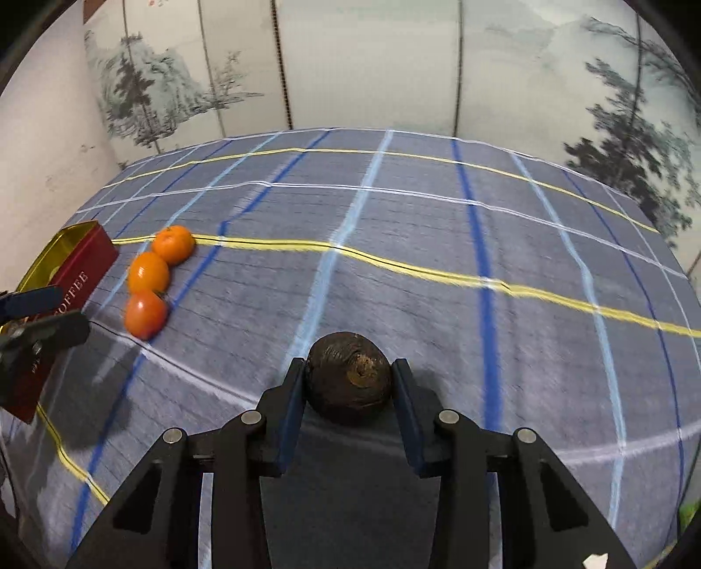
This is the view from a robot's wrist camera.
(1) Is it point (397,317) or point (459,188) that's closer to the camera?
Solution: Point (397,317).
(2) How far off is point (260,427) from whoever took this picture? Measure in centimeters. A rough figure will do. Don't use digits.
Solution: Seven centimetres.
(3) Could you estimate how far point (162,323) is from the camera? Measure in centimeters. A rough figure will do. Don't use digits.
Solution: Fifteen centimetres.
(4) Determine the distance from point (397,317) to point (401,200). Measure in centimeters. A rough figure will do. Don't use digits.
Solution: Thirteen centimetres.
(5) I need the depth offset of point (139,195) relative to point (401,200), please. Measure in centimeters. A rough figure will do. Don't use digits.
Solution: Ten centimetres.
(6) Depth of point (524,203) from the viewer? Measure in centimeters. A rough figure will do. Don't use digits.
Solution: Twenty-three centimetres.
